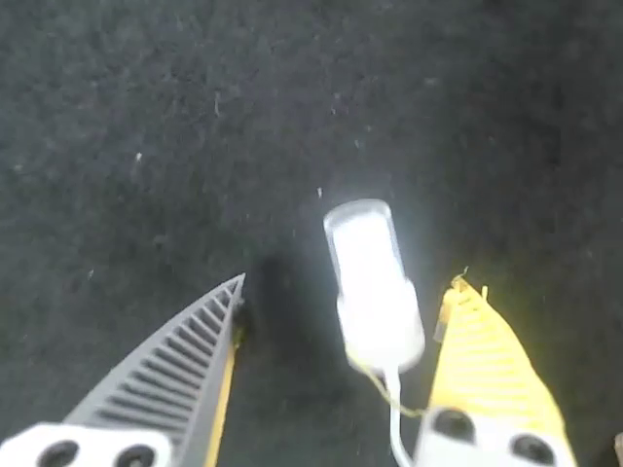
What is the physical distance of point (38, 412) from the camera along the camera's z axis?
154mm

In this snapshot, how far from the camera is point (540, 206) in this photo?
125 mm

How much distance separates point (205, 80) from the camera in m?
0.108

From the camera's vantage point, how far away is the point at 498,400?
0.085m

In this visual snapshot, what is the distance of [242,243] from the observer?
0.417 ft

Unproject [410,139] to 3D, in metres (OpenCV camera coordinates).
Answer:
(0.029, -0.023, 0.115)

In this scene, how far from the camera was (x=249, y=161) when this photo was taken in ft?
0.383

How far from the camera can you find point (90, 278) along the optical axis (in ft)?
0.433

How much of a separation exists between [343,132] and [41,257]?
0.093m

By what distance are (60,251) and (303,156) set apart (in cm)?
7.5

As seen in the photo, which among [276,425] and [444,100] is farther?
[276,425]

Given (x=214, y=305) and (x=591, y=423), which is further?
(x=591, y=423)

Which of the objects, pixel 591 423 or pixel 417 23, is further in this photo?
pixel 591 423

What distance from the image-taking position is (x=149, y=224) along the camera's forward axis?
0.409 ft

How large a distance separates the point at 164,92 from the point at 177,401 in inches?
2.82

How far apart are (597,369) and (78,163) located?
0.579 ft

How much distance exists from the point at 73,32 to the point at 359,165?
0.251 feet

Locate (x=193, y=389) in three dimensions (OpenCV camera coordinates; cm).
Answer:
(-2.2, 3.3, 9.1)

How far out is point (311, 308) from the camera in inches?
5.47

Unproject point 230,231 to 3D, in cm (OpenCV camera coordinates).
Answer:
(-2.0, 0.1, 12.5)

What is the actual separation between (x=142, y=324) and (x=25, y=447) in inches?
2.80
